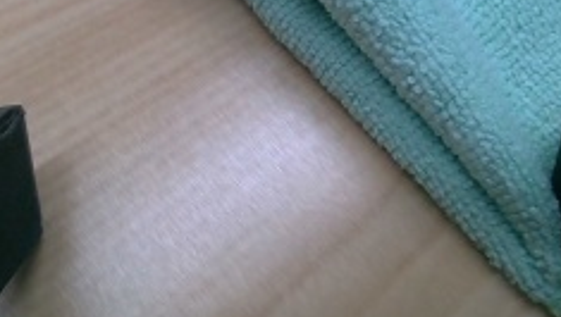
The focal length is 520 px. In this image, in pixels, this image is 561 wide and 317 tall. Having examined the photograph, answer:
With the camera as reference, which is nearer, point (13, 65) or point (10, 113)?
point (10, 113)

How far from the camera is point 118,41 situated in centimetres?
10.9

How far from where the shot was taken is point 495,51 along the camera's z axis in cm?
9.6

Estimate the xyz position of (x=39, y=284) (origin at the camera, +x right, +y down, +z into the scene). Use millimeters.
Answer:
(-42, 22, 90)

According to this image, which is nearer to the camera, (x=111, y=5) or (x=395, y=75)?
(x=395, y=75)

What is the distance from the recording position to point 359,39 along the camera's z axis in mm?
90

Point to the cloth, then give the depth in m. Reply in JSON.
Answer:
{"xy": [492, 27], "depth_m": 0.098}

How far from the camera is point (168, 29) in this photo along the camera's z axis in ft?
0.365

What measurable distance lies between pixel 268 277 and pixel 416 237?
1.15 inches

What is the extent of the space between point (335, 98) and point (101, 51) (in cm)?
5.0

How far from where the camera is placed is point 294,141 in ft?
0.343

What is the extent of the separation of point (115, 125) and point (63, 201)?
1.8cm

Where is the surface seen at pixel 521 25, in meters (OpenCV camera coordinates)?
(0.046, -0.026, 0.099)

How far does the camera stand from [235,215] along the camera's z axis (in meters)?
0.098

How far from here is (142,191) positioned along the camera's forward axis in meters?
0.098

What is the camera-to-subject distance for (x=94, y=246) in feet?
0.306

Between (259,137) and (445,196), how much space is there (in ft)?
0.121
